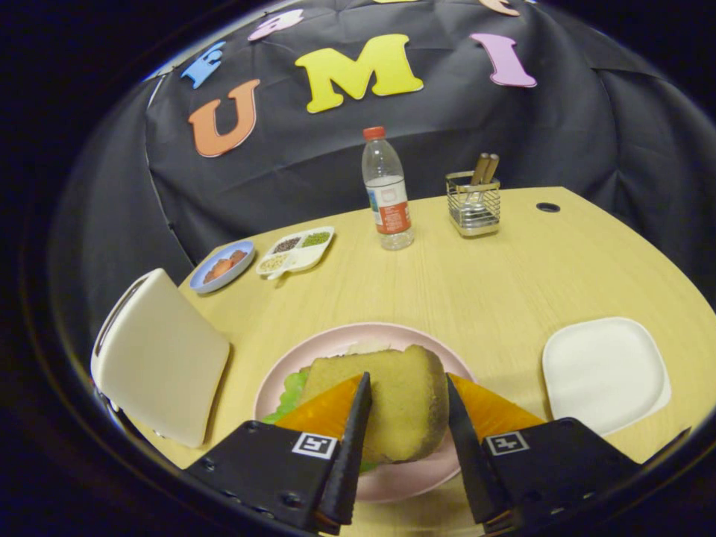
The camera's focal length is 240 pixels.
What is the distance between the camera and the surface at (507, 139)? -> 54.5 cm
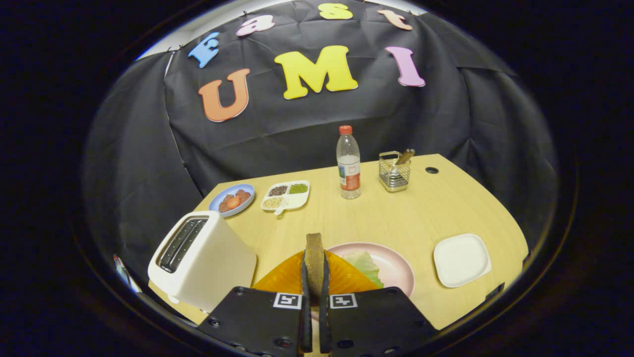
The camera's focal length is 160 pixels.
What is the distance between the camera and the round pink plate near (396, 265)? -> 23.0 cm
